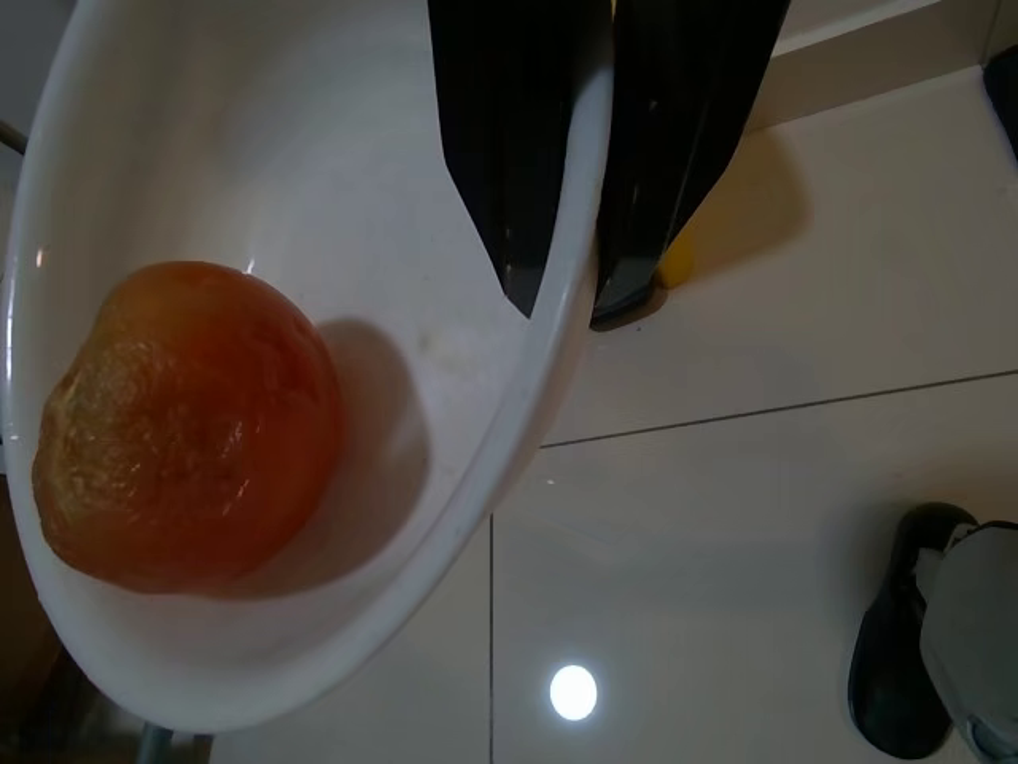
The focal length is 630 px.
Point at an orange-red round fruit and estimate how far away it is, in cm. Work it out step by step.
Location: (188, 420)
Endpoints: (69, 367), (314, 510)
Size in pixels = sqrt((314 - 69)^2 + (510 - 367)^2) = 284 px
Physical size: about 5.1 cm
Distance from the camera = focal length * physical size / size in pixels = 630 * 5.1 / 284 = 11.3 cm
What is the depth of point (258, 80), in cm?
15.5
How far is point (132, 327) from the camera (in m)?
0.112
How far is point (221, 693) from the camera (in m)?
0.106
